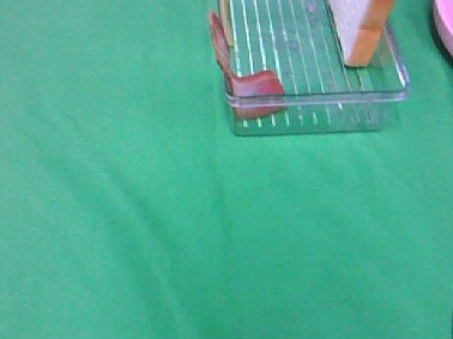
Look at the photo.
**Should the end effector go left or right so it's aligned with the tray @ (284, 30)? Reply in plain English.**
To line up with the tray @ (284, 30), the gripper must shift right.

